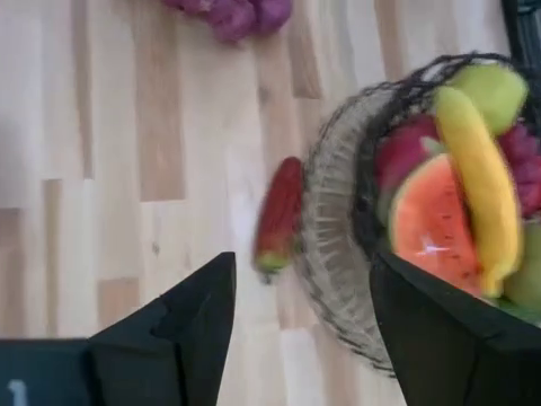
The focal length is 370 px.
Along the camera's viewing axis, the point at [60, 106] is 0.365 m out.
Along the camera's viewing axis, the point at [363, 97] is 0.469 m out.
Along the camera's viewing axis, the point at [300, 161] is 0.427 m out.
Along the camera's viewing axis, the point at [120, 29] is 0.395 m out.
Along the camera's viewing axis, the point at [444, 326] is 0.067 m out.
